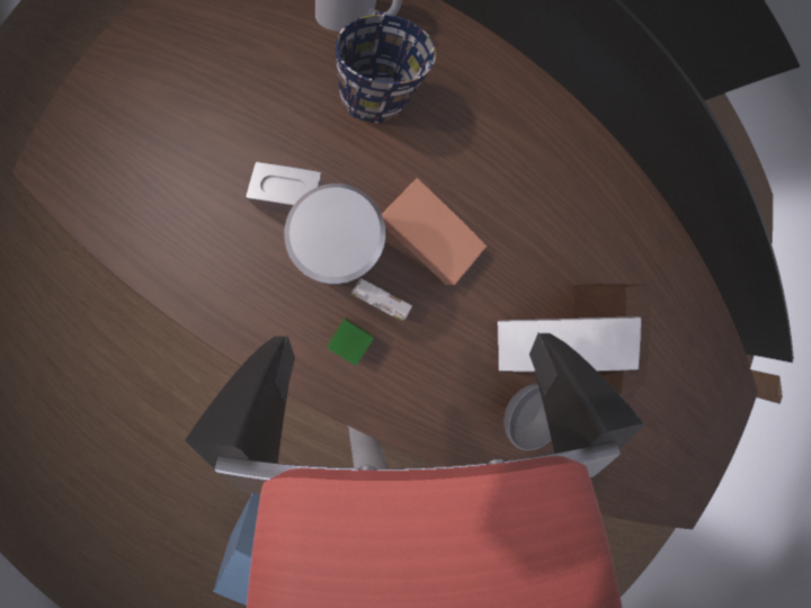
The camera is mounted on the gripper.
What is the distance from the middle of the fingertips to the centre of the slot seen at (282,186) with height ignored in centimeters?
14.0
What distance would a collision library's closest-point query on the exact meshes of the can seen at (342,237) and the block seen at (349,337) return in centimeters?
3.4
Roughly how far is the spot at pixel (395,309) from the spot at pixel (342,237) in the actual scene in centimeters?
11.6
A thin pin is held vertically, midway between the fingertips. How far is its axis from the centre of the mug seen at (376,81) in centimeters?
24.1
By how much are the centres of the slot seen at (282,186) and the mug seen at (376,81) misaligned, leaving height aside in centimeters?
15.2
